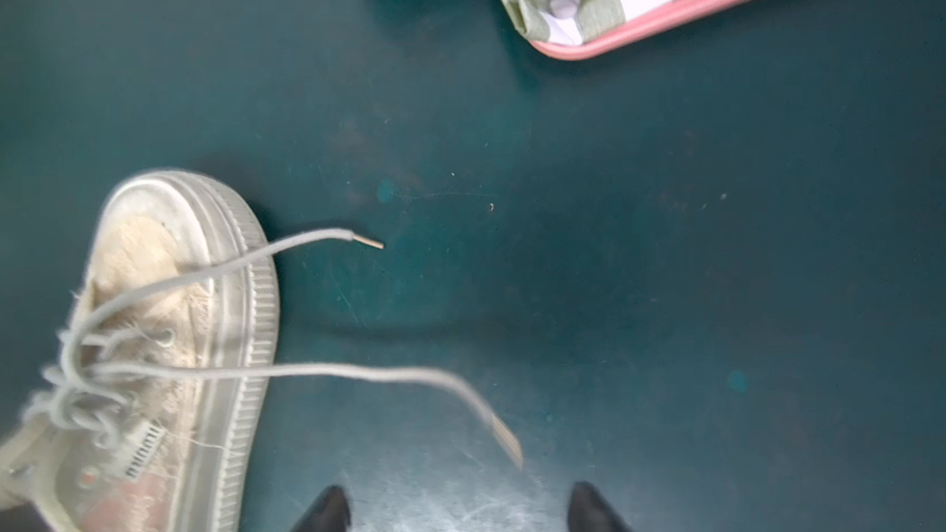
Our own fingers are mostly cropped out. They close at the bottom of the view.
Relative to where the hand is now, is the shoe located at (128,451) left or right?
left
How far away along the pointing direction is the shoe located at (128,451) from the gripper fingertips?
~0.072 m
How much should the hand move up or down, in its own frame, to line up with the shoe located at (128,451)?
0.060 m down
